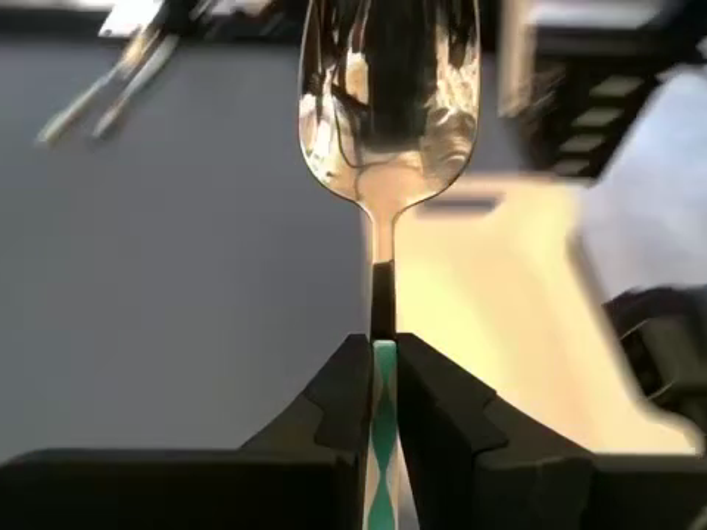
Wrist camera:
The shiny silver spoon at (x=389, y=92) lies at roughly 118 mm from the camera.
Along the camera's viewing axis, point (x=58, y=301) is 327 mm out.
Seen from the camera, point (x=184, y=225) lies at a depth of 378 mm.
